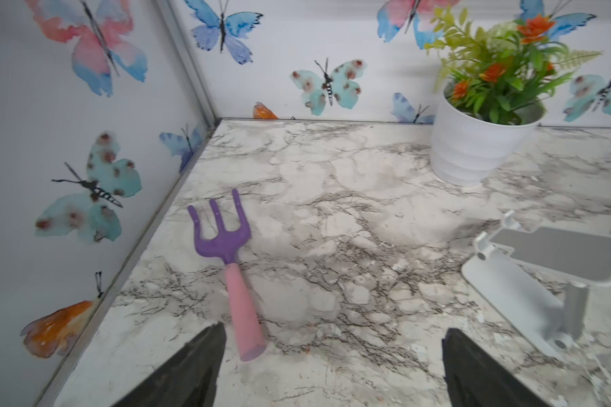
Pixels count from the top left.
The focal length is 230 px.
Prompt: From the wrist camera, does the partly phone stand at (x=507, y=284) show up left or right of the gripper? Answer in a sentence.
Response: The answer is right.

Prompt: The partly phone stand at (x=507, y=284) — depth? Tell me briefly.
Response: Roughly 278 millimetres.

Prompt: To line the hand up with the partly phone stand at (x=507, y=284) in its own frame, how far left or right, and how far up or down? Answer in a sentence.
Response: It's 218 millimetres to the right and 116 millimetres down in the gripper's frame.

